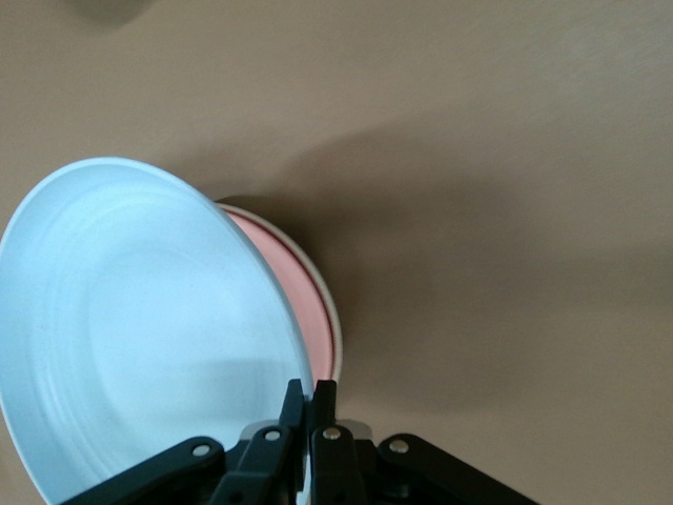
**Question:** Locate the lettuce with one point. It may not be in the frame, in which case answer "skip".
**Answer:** skip

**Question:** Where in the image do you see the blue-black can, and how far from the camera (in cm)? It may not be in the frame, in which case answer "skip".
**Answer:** skip

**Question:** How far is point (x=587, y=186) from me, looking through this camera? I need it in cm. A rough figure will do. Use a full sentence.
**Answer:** Looking through the camera, point (x=587, y=186) is about 23 centimetres away.

